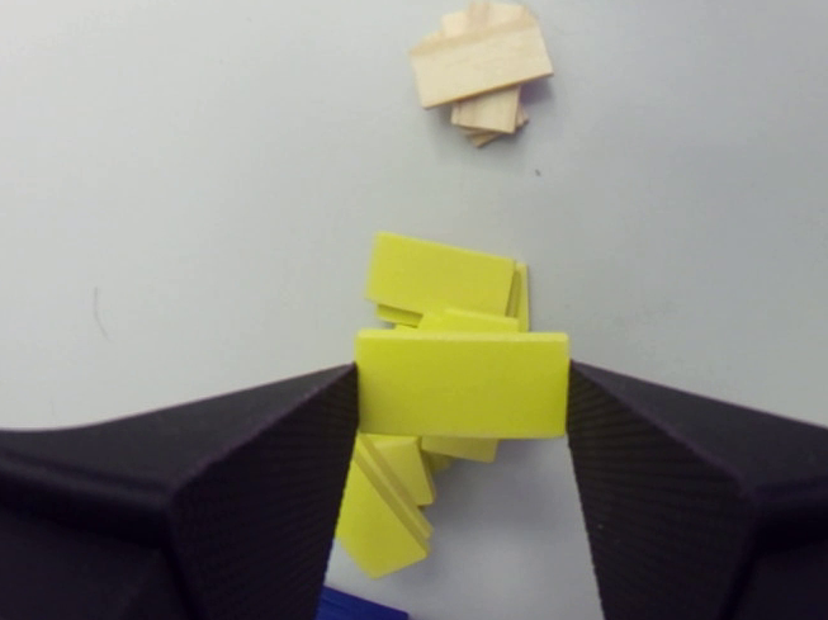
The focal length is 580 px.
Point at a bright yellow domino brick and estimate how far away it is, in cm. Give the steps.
Position in the image: (429, 277)
Endpoints: (370, 267), (509, 295)
Span in pixels = sqrt((509 - 370)^2 + (295 - 267)^2) = 142 px
Real span ≈ 4.1 cm
Distance = focal length * real span / span in pixels = 580 * 4.1 / 142 = 16.7 cm
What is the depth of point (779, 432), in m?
0.068
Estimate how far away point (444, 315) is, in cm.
16.0
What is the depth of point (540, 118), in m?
0.177
